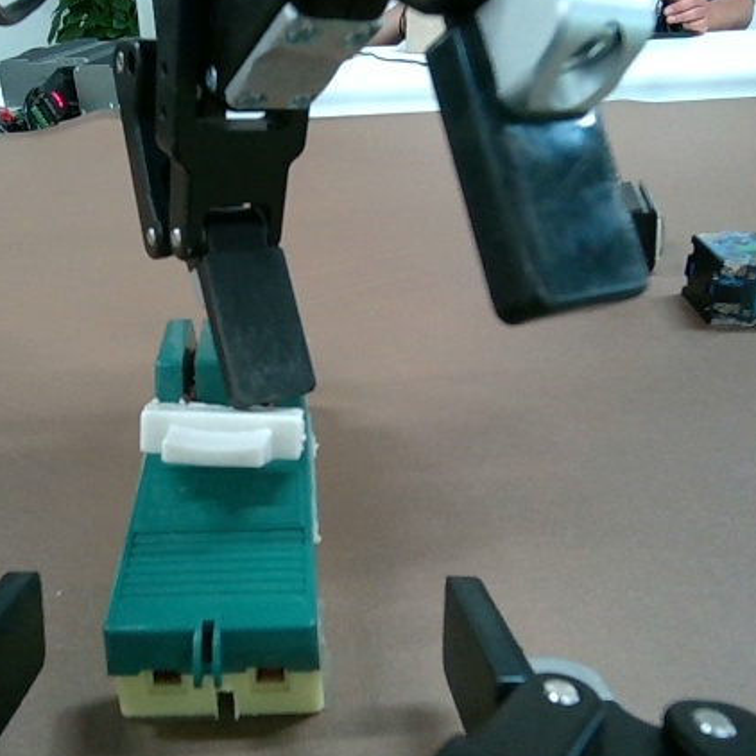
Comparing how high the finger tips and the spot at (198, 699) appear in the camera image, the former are higher.
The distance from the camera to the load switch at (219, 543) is 15 centimetres.
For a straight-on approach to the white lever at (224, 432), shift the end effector 0 centimetres to the left and 4 centimetres up.
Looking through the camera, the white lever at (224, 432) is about 17 centimetres away.
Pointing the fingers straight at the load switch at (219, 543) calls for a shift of 0 centimetres to the left and 2 centimetres up.
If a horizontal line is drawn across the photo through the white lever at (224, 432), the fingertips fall below it.
